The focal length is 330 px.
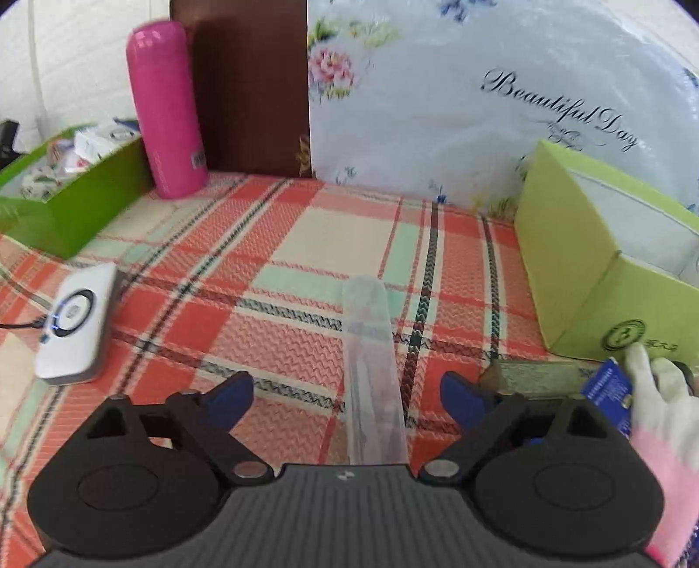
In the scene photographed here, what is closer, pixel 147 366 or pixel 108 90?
pixel 147 366

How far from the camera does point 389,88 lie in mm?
242

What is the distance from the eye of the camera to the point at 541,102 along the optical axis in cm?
21.1

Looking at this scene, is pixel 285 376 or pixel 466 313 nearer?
pixel 285 376

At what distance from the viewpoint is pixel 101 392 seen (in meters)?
0.147

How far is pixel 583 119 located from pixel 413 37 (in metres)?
0.171

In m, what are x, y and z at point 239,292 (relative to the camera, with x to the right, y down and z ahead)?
(-0.070, -0.003, 0.208)

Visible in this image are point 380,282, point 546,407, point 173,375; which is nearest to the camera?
point 546,407

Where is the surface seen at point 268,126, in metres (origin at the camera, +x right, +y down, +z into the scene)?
(-0.079, -0.175, 0.295)

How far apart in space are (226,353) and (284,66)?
0.848 feet

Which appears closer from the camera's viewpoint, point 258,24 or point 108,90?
point 258,24

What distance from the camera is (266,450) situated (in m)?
0.142

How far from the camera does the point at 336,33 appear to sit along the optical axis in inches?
8.36

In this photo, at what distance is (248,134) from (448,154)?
8.16 inches

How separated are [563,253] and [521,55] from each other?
17.7 centimetres

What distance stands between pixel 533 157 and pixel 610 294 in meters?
0.155

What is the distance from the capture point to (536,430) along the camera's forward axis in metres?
0.078

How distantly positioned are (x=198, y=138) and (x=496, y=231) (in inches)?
12.41

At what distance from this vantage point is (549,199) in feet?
0.656

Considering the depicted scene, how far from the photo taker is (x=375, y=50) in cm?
21.8

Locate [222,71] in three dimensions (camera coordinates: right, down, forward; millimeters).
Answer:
(-126, -232, 259)

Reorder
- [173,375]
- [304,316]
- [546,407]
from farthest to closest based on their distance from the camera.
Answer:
[304,316], [173,375], [546,407]

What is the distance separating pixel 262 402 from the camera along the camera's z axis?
15.8cm
